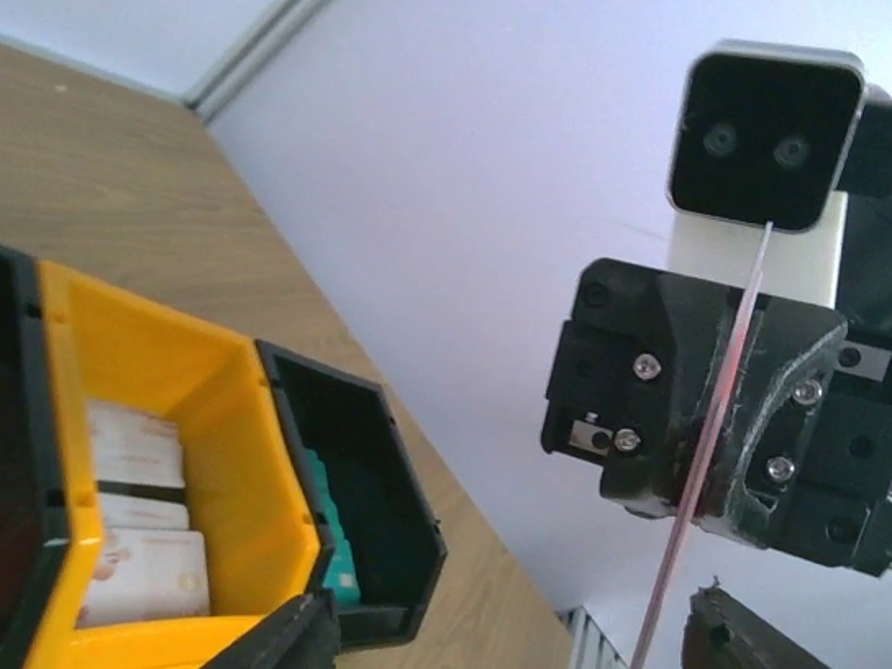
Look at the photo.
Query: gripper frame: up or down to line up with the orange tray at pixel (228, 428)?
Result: down
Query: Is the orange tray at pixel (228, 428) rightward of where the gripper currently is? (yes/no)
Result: no
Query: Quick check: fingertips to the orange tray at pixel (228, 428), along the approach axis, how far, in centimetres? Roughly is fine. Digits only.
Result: 25
